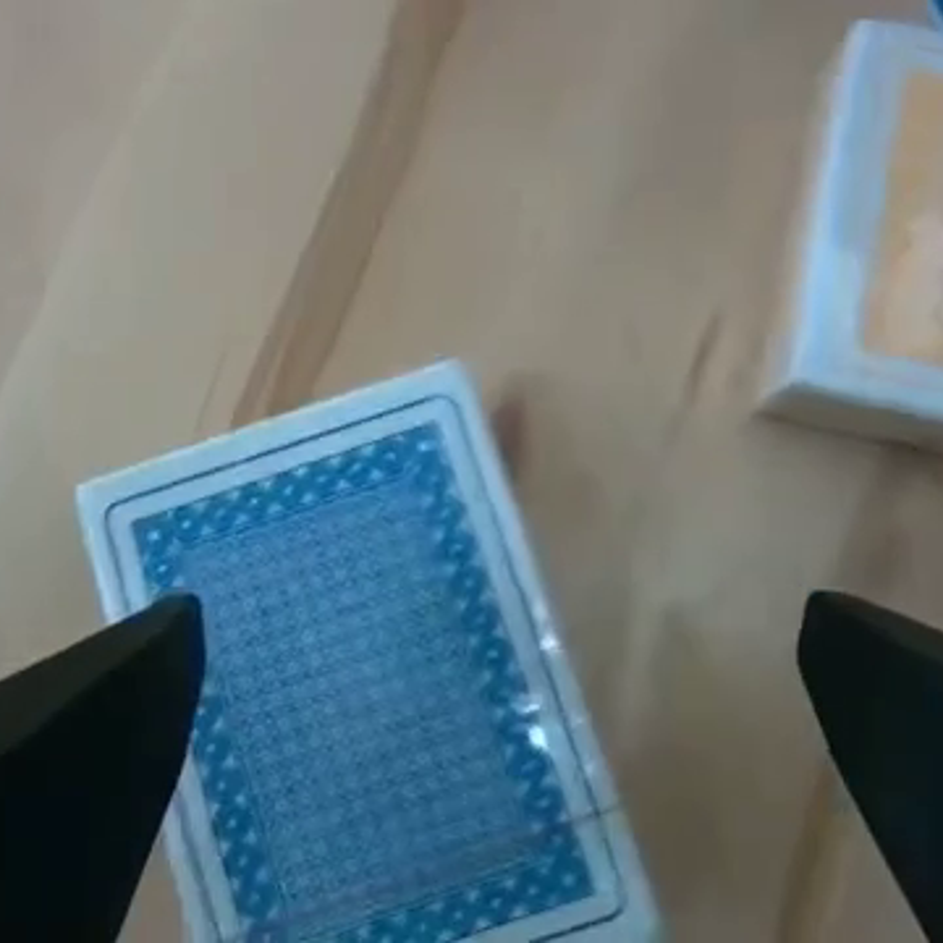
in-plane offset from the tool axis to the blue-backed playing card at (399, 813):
15 mm left, 30 mm down
